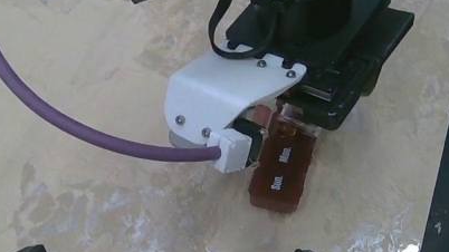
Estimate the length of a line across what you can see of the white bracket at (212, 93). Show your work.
Real size ≈ 7.4 cm
Opposite edges: (167, 123), (271, 55)
Size in the image = √((271 − 167)² + (123 − 55)²) = 124 px
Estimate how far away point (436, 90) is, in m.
0.384
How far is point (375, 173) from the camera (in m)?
0.354
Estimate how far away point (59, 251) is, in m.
0.357
